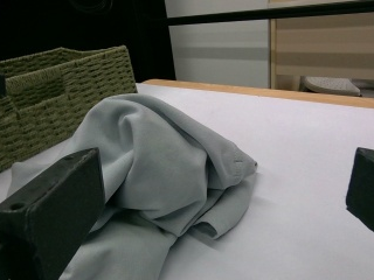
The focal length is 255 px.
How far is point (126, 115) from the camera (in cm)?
21.8
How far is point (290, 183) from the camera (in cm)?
27.2
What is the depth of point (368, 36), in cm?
122.4
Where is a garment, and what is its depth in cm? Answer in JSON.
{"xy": [153, 151], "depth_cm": 20.7}
